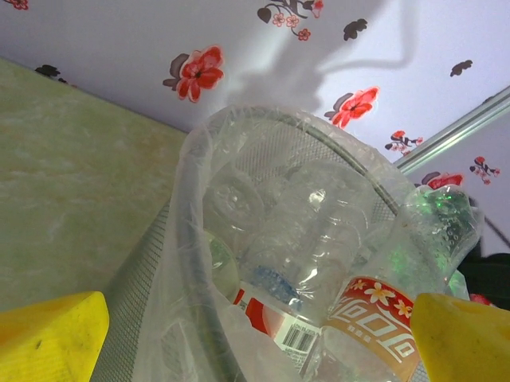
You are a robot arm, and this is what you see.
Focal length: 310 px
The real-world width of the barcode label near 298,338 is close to 14 mm.
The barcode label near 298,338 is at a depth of 198 mm.
